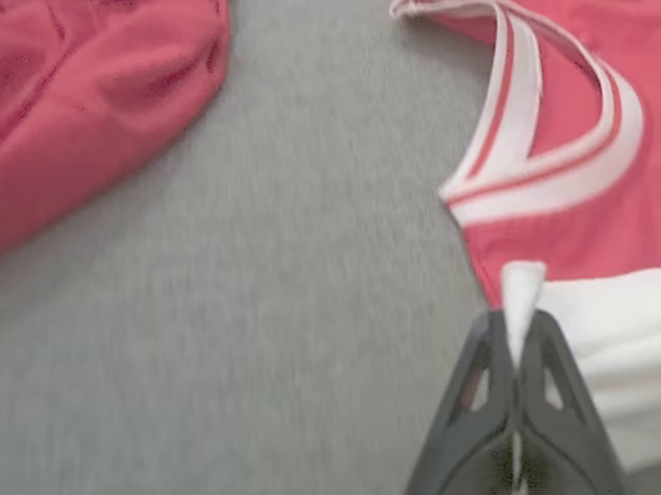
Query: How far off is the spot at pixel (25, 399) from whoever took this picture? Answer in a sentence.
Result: Its depth is about 18.6 centimetres.
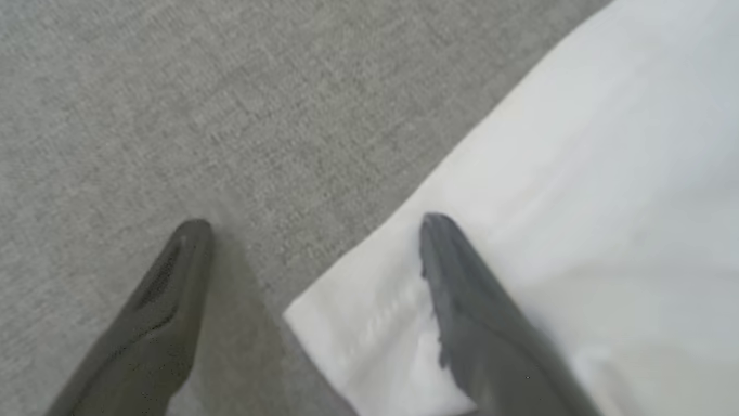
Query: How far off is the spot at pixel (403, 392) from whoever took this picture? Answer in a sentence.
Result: Its depth is about 9.6 centimetres.
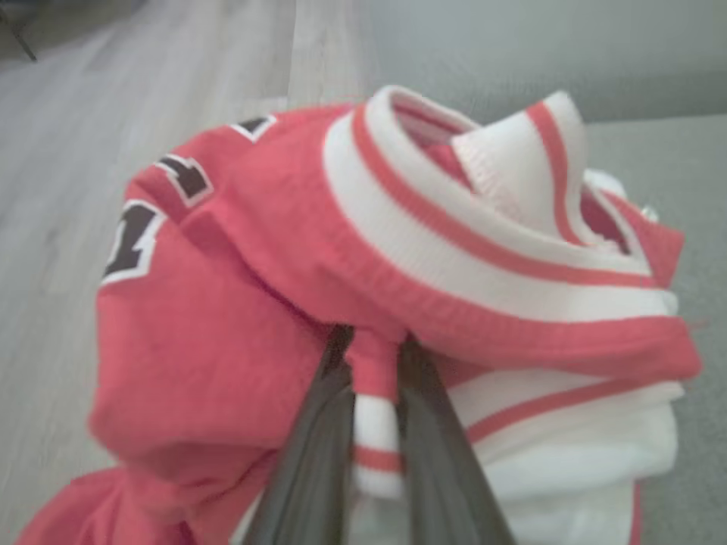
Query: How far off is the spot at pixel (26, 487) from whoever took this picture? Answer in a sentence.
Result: Its depth is about 53.0 centimetres.
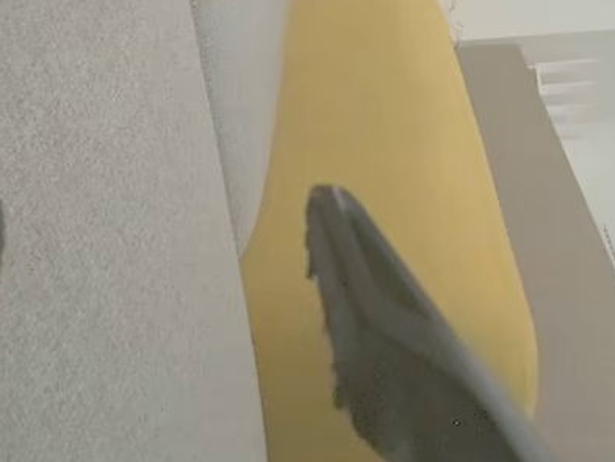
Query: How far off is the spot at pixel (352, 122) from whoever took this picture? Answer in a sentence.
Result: Its depth is about 117.5 centimetres.
